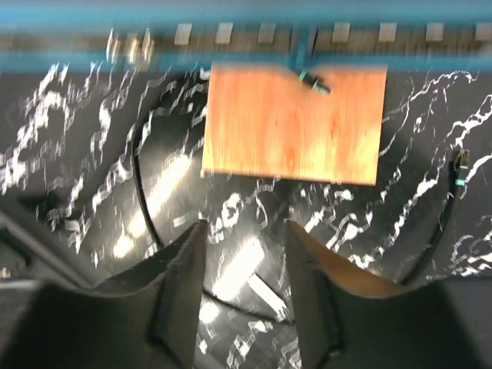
L/R of the wooden board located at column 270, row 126 w.r.t. gripper: Right
forward distance from the fingertips along the gripper's axis to the wooden board: 225 mm
